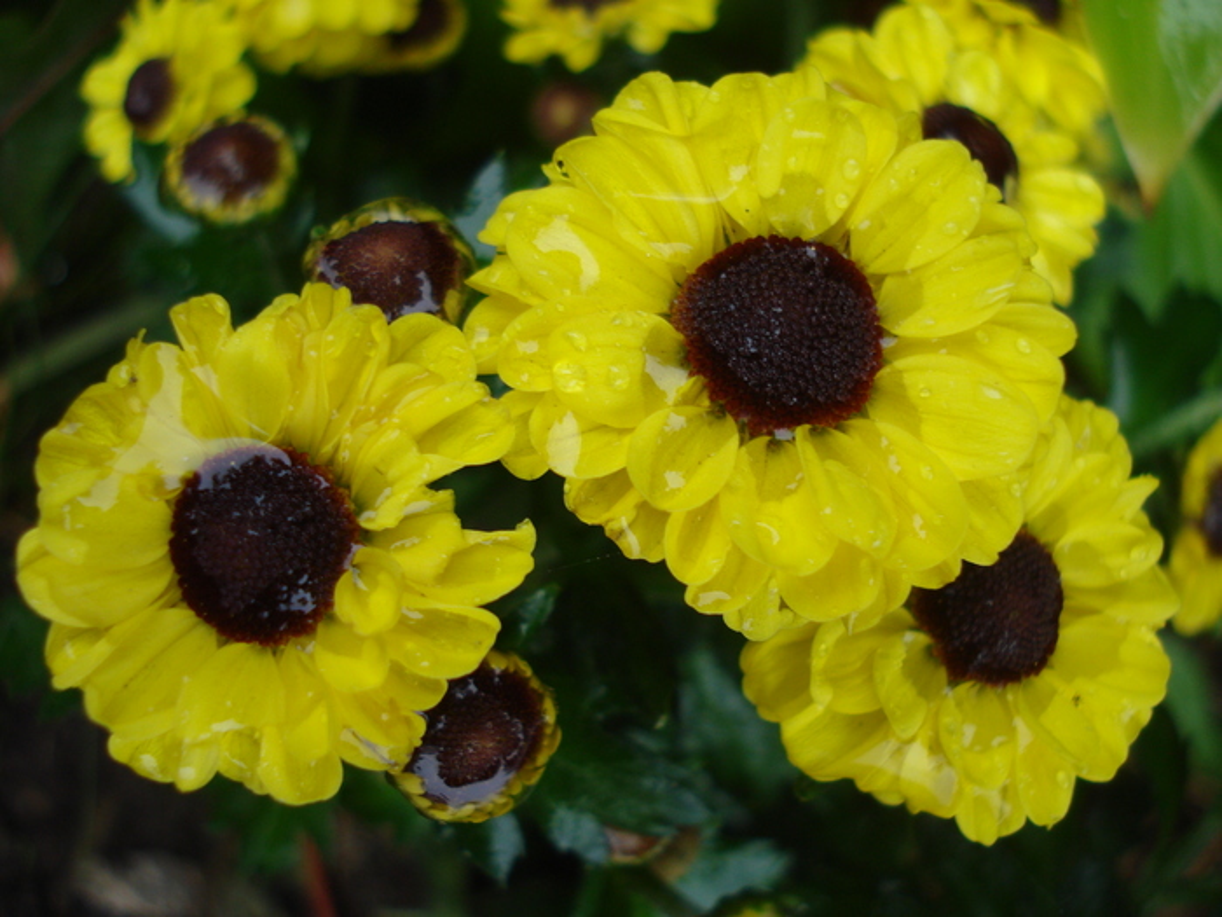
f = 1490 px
Could you estimate how far the yellow flower petal near column 683, row 456 is from the camera? Answer in cm. Return JSON. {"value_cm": 13.4}
Along the viewing direction, how far away is the brown disc floret near column 781, row 332? Answer in cm. Return JSON. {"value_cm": 13.8}
Is the yellow chrysanthemum flower near column 770, row 346 more remote from the camera than the surface at column 578, row 4? Return JSON. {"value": false}
